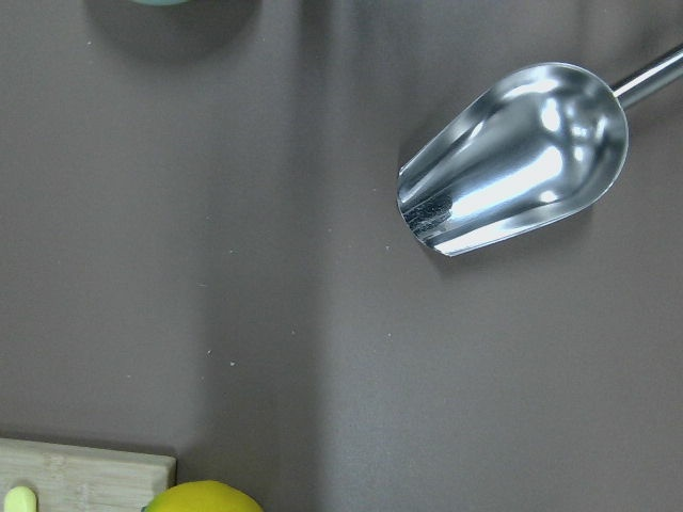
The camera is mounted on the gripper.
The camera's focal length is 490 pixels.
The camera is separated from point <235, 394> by 37 centimetres.
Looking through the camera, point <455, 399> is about 36 centimetres away.
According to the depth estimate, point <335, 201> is 36 centimetres from the camera.
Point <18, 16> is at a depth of 37 centimetres.
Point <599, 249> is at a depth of 35 centimetres.
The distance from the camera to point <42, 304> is 38 centimetres.
